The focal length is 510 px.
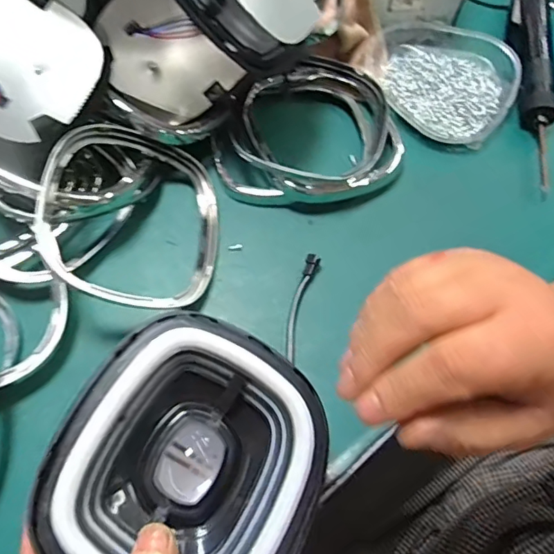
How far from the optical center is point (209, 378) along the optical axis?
0.31m

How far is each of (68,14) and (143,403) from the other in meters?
0.29

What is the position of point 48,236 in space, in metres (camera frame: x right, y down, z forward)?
(-0.162, -0.030, 0.352)

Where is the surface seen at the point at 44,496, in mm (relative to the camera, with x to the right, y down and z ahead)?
(-116, 108, 262)

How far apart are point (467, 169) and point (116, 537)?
0.42 metres

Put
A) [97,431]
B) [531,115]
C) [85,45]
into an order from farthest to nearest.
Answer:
[531,115]
[85,45]
[97,431]

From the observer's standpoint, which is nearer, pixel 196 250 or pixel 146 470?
pixel 146 470

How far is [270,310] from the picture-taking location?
1.373 feet

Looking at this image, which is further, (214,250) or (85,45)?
(214,250)

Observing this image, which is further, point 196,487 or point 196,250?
point 196,250

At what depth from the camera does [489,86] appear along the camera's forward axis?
1.657ft

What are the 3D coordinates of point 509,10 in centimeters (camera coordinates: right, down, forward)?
(26.1, -30.1, 54.9)

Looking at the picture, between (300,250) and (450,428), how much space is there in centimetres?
24.4

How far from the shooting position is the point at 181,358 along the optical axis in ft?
0.99

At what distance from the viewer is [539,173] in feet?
1.53

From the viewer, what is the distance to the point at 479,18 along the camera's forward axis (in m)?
0.56

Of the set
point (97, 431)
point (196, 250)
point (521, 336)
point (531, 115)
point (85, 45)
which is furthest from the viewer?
point (531, 115)

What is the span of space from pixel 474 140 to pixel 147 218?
0.32 meters

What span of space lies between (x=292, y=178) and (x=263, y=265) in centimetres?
8.1

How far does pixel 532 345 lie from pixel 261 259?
260mm

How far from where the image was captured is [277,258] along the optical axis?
0.43 meters

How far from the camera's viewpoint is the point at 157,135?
43.5cm

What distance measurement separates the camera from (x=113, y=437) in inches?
11.08
